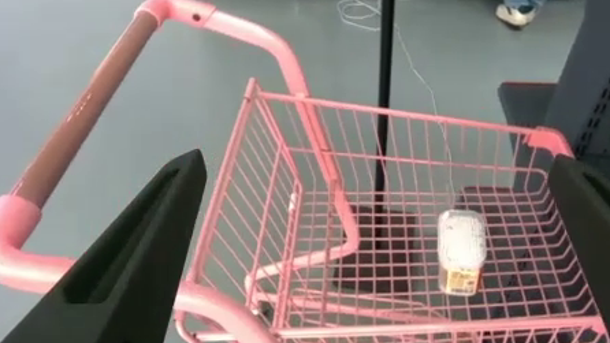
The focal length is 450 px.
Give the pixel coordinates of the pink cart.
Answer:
(127, 58)

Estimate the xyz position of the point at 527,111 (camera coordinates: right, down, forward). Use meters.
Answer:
(0.482, -0.131, 0.941)

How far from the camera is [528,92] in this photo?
0.98 m

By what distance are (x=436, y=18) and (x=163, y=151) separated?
1442 millimetres

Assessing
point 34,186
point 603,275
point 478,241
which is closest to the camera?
point 603,275

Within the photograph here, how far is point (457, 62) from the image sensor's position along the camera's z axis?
1.98 m

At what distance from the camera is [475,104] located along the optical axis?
1.79 metres

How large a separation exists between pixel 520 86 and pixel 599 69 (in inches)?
17.68

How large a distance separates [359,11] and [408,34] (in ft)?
1.17

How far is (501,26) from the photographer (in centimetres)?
214.4

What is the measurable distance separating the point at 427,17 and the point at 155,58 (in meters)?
1.30

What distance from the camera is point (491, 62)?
1973 mm

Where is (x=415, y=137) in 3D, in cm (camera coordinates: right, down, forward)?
(41.3, -12.7, 166.9)

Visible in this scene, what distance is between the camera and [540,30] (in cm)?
212.1

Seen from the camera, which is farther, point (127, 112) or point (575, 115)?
point (127, 112)

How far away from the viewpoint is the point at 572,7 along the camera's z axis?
224.8 centimetres

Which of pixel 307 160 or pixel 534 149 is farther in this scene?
pixel 307 160

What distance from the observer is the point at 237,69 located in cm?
202.8
